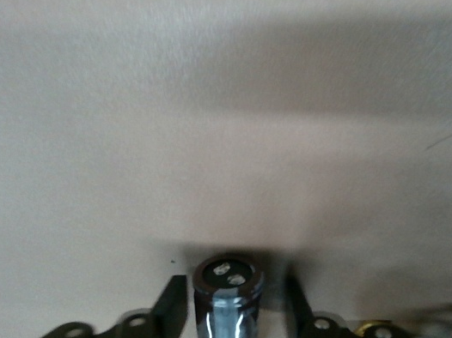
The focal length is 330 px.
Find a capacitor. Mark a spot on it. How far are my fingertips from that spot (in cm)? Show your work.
Where the fingertips would meet: at (235, 305), depth ≈ 16.4 cm
Capacitor: at (228, 282), depth ≈ 13.3 cm
Ahead = object depth - fingertip depth = 13.3 - 16.4 = -3.1 cm
Right of the fingertips ≈ -0.1 cm
Down from the fingertips ≈ -2.1 cm
Distance = √(ahead² + right² + down²) = √((-3.1)² + (-0.1)² + (-2.1)²) = 3.7 cm
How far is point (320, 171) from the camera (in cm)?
13.2
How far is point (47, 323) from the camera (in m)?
0.187
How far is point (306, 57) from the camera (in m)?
0.118
